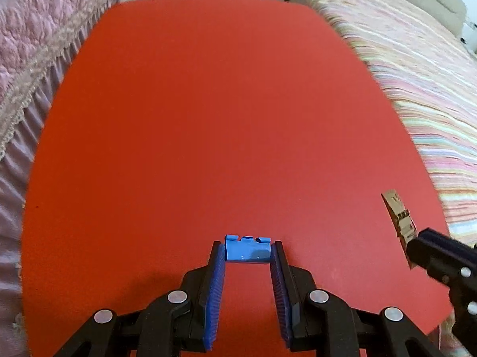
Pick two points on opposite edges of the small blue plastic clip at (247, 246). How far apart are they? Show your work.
Real size ~ 1.4 cm
Edge pixels: (247, 262), (248, 236)
Size in the image = sqrt((248 - 247)**2 + (262 - 236)**2) = 26 px
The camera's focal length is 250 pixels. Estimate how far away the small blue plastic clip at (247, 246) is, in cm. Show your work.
Distance = focal length * real size / size in the image = 250 * 1.4 / 26 = 13.5 cm
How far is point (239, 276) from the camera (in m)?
0.200
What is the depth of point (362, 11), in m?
0.780
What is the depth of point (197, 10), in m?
0.402
